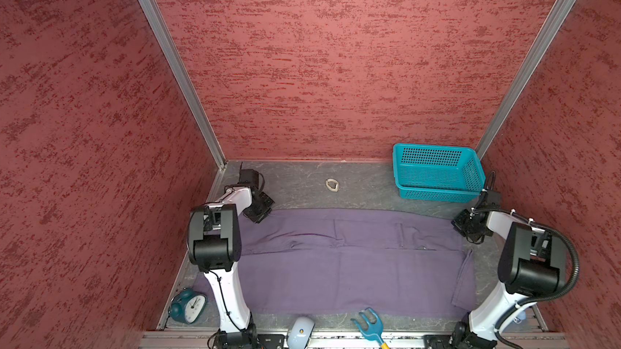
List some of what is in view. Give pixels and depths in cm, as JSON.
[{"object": "teal plastic basket", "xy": [423, 172], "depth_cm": 120.5}]
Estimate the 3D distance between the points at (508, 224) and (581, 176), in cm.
32.4
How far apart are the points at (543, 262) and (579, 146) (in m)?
0.445
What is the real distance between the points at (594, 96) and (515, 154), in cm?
32.7
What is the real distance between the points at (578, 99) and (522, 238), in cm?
51.5
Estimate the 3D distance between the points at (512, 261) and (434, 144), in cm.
77.5
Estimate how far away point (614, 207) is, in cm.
64.2
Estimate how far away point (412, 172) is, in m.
1.209
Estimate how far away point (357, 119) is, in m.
1.086
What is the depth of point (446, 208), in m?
1.082
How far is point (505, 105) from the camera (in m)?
1.015
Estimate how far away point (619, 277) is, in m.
0.630
